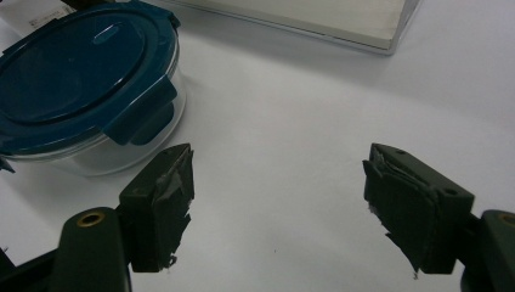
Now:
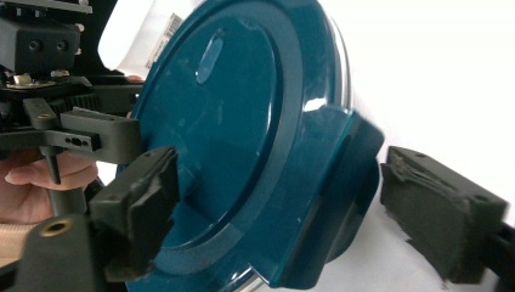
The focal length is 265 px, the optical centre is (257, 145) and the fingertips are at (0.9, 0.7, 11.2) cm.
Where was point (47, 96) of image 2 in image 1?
out of view
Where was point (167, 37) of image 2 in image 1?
[64, 10]
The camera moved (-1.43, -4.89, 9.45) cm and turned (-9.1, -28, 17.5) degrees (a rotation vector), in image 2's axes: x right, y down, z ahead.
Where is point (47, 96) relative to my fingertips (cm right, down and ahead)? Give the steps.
In image 1: out of view, so can't triangulate
Depth by eye: about 16.0 cm
Right of the camera = (x - centre x) * depth / focal length = (47 - 257) * 16.0 / 265 = -12.7 cm
Down from the camera = (y - centre y) * depth / focal length = (96 - 145) * 16.0 / 265 = -3.0 cm
From the fingertips = (right, down, depth) - fingertips = (-12.7, -3.0, 16.0) - (0.9, 0.7, 11.2) = (-13.6, -3.7, 4.8) cm
If I closed now, would that point be between the fingertips? no
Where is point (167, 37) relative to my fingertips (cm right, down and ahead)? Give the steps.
In image 1: (64, 10)
Lens distortion: small, but the point shifts too little to triangulate reliably
Depth by eye: about 28.8 cm
Right of the camera: about -9.9 cm
Down from the camera: about -11.9 cm
From the fingertips = (right, down, depth) - fingertips = (-9.9, -11.9, 28.8) - (0.9, 0.7, 11.2) = (-10.8, -12.6, 17.6) cm
If I closed now, would that point be between the fingertips? no
